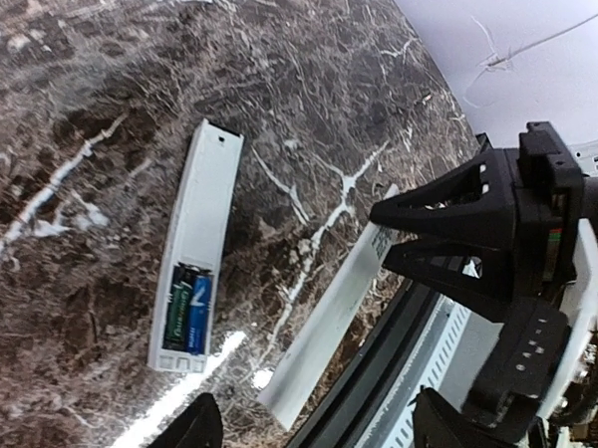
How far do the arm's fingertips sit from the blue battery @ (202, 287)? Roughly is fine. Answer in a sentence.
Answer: The blue battery lies roughly 4 inches from the fingertips.
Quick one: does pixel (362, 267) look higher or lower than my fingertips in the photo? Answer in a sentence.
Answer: In the photo, pixel (362, 267) appears higher than the fingertips.
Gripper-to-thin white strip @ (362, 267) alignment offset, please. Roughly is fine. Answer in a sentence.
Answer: The lateral and vertical move bringing the gripper in line with the thin white strip @ (362, 267) is 1 inch to the right and 0 inches up.
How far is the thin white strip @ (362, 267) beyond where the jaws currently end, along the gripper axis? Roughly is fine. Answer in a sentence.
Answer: Projected onto the approach axis, the distance from the fingertips to the thin white strip @ (362, 267) comes to 3 inches.
